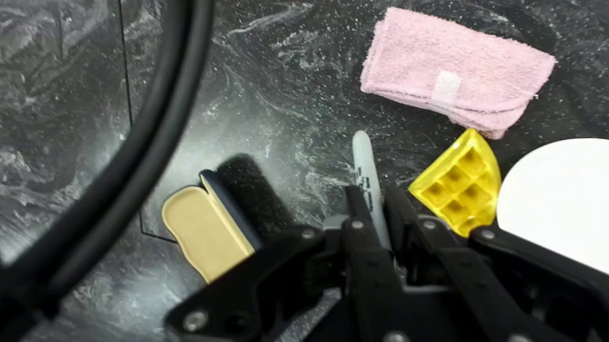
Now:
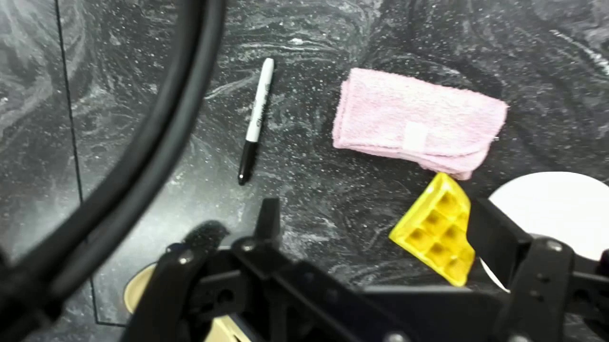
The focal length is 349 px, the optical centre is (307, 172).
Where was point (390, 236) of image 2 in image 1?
[409, 189]
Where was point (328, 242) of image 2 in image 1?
[348, 187]
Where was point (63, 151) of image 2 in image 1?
[117, 73]
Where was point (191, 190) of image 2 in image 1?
[224, 122]
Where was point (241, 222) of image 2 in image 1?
[268, 157]
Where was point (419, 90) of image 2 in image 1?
[457, 36]
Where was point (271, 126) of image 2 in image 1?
[303, 64]
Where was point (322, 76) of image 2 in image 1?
[358, 15]
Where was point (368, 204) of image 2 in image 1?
[391, 155]
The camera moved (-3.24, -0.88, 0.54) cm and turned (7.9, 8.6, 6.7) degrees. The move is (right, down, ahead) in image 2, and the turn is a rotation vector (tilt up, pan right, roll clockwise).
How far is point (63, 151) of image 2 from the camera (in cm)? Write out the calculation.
Same point in image 1: (117, 73)
Lens distortion: small
Corrected for the turn = (117, 73) rotated by (-7.9, -8.6, -6.7) degrees = (40, 143)
Disparity in x = 40 − 63 = -23 px
Pixels from centre = 40 − 307 = -267 px
Depth = (focal length × move right − pixels from centre × move ahead) ÷ disparity = (349 × (-3.24) − (-267) × 0.54) ÷ (-23) = (-1130.76 − (-144.18)) ÷ (-23) = -986.58 ÷ (-23) = 42.9 cm
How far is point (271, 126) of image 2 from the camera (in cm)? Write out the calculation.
Same point in image 1: (303, 64)
Lens distortion: small
Corrected for the turn = (303, 64) rotated by (-7.9, -8.6, -6.7) degrees = (241, 118)
Disparity in x = 241 − 271 = -30 px
Pixels from centre = 241 − 307 = -66 px
Depth = (focal length × move right − pixels from centre × move ahead) ÷ disparity = (349 × (-3.24) − (-66) × 0.54) ÷ (-30) = (-1130.76 − (-35.64)) ÷ (-30) = -1095.12 ÷ (-30) = 36.5 cm
